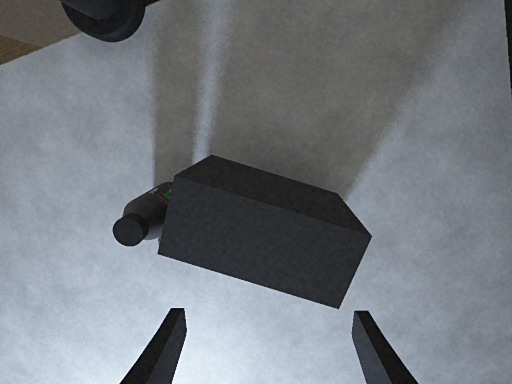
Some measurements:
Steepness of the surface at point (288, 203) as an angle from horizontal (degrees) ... 90
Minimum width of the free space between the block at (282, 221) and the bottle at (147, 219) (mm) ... 14
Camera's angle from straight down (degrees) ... 16
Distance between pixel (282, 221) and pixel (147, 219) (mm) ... 140
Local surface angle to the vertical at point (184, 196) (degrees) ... 90
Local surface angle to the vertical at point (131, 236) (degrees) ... 90
